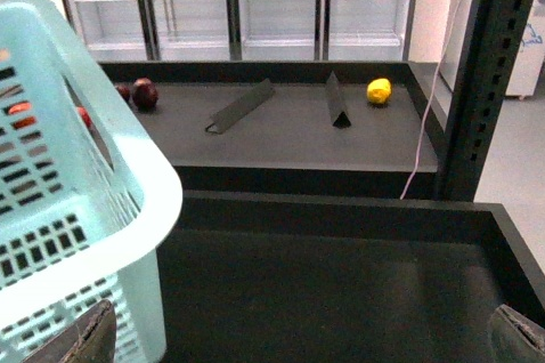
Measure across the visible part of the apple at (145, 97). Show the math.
Real size ≈ 9.4 cm
Opposite edges: (145, 78), (145, 110)
Size in pixels = 110 - 78 = 32 px
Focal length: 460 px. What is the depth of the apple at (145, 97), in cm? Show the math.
Depth = focal length × real size / size in pixels = 460 × 9.4 / 32 = 135.1 cm
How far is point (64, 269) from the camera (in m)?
0.191
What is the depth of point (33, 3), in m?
0.327
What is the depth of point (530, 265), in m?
0.628
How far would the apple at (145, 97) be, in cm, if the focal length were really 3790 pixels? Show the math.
Depth = focal length × real size / size in pixels = 3790 × 9.4 / 32 = 1113.3 cm
